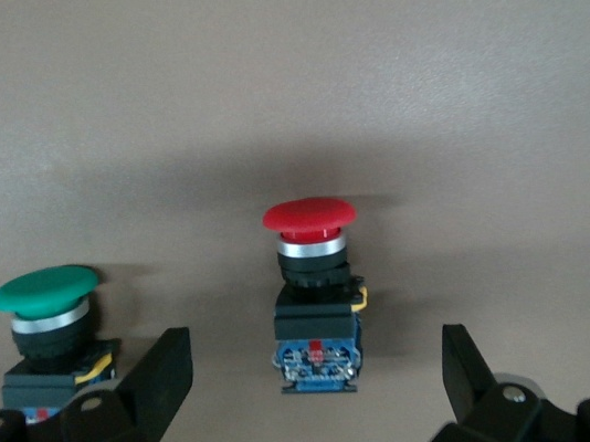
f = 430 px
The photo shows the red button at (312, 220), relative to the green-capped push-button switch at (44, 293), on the right.
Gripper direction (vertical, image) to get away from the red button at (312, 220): down.
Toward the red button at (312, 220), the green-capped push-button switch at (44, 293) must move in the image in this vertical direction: up.
